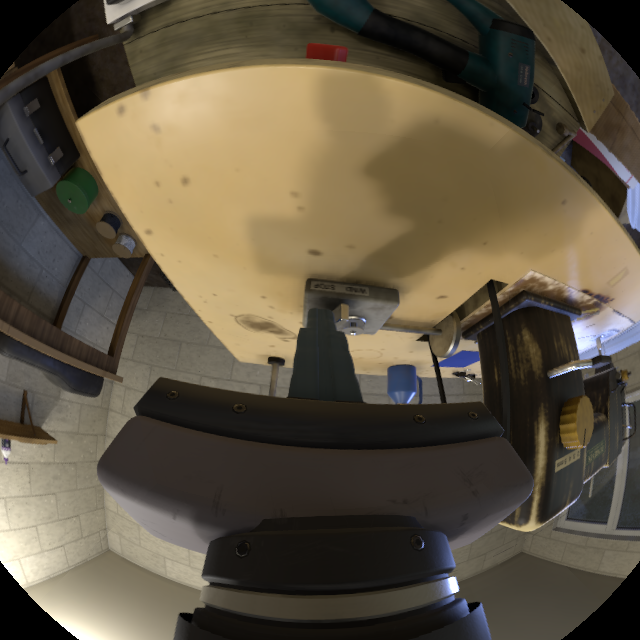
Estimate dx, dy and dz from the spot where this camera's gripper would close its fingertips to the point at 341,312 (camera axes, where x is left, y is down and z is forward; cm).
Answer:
(-1.8, -0.8, -0.9)

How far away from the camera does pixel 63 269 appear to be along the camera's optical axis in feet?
2.78

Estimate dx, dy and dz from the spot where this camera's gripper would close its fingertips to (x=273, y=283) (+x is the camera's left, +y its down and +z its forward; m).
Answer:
(0.043, -0.036, 0.012)

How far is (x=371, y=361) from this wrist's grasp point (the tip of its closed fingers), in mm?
274

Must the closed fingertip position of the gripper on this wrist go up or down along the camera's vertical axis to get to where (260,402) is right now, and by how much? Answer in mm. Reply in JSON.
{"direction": "down", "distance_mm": 25}

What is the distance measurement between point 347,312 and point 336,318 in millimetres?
11

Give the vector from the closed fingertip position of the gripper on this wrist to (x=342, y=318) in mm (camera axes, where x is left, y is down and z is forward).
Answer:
(-19, -3, -11)

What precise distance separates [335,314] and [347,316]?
1.3 centimetres

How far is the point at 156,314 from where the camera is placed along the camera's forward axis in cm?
168.7

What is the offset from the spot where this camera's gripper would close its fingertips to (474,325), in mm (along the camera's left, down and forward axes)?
(-193, 5, 50)

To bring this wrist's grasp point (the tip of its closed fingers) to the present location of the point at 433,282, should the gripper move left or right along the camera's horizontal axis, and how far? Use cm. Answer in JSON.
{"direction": "right", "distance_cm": 10.1}

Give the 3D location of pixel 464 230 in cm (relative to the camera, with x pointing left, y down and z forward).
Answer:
(-9.7, -6.0, 13.5)

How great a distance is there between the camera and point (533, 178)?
82 millimetres

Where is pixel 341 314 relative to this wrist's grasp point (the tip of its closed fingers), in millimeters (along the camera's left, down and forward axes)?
(-18, -6, -10)

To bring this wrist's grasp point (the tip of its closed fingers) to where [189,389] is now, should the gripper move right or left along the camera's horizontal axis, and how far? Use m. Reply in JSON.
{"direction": "left", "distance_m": 0.044}

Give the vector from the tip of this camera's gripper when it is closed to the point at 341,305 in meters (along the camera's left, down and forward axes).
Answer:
(-0.019, -0.014, -0.006)

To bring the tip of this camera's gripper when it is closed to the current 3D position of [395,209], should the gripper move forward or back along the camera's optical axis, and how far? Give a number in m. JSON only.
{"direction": "back", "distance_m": 0.078}

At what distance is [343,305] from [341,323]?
0.01 metres

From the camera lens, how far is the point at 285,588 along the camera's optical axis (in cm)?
2.1

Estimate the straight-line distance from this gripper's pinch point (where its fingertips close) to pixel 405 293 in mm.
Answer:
86
